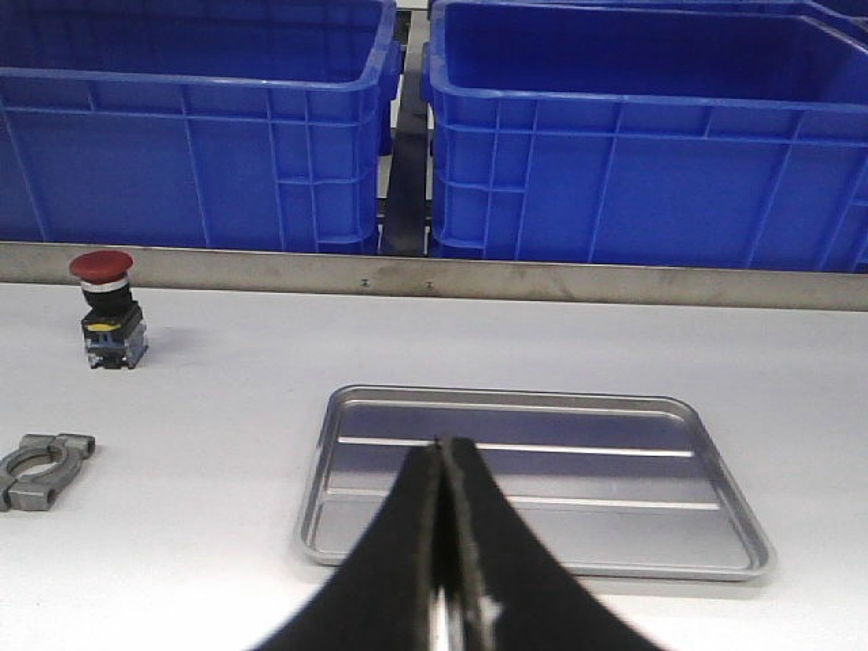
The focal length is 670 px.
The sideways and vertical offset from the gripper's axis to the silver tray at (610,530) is 9.0 centimetres to the right and 16.1 centimetres down.
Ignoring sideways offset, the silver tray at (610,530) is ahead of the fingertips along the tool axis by 19.1 centimetres.
